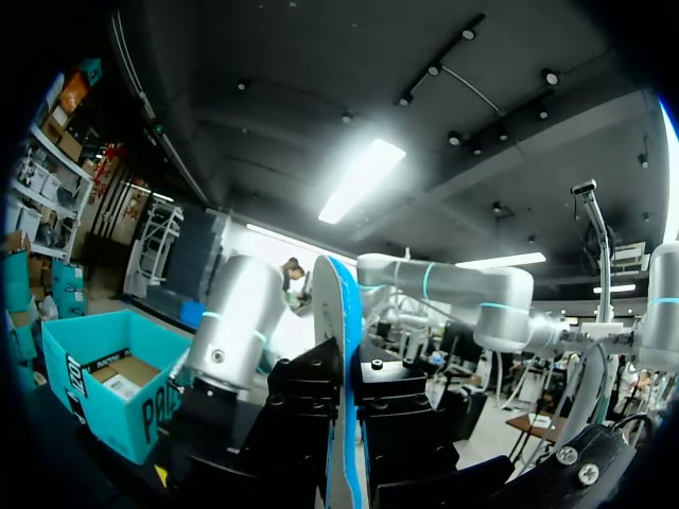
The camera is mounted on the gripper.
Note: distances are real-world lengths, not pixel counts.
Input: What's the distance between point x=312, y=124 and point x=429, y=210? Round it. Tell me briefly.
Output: Straight-line distance, point x=312, y=124 to point x=429, y=210: 203 centimeters.
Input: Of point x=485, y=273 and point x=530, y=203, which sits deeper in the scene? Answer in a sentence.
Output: Of point x=485, y=273 and point x=530, y=203, the one with the larger depth is point x=530, y=203.
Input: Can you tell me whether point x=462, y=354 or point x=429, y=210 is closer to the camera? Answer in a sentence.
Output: Depth-wise, of point x=462, y=354 and point x=429, y=210, the nearer is point x=462, y=354.
